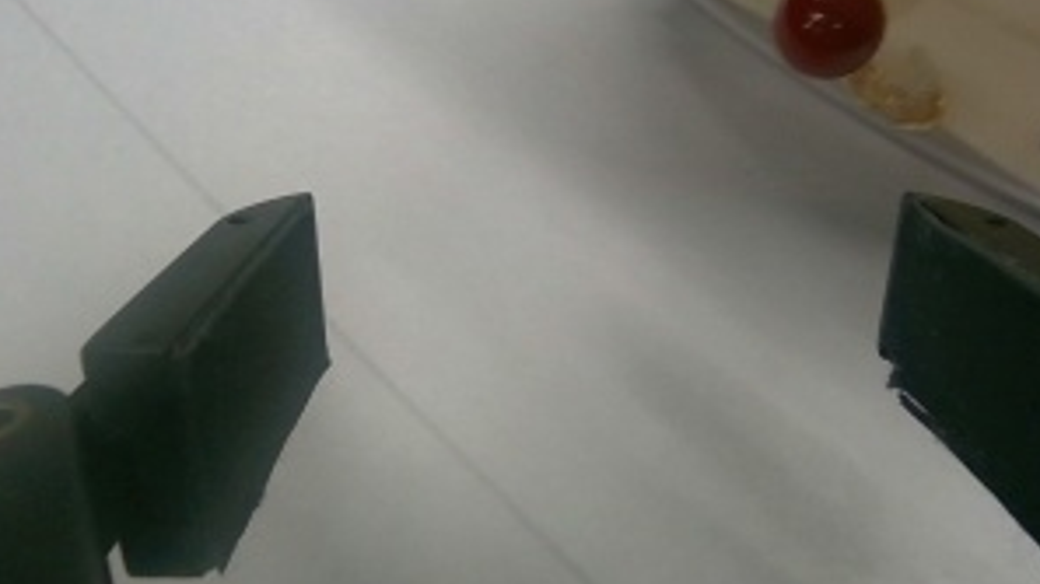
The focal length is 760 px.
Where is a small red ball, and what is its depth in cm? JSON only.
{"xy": [831, 12], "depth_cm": 12.0}
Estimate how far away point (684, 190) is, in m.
0.172
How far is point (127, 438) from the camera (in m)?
0.065
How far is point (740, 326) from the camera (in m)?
0.157
